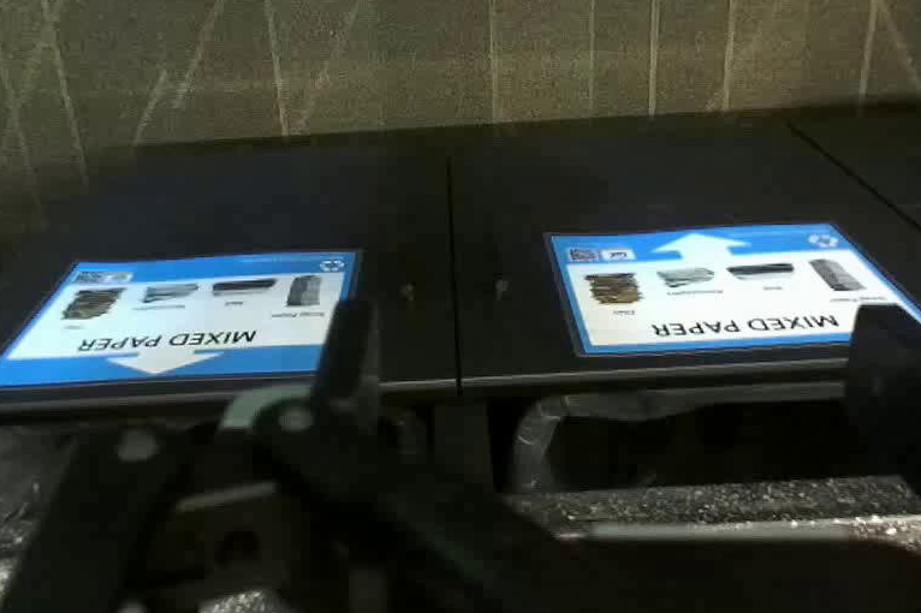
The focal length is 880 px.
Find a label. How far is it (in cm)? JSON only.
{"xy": [736, 286], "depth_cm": 75.2}
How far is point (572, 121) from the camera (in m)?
1.236
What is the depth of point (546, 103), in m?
1.251
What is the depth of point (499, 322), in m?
0.720
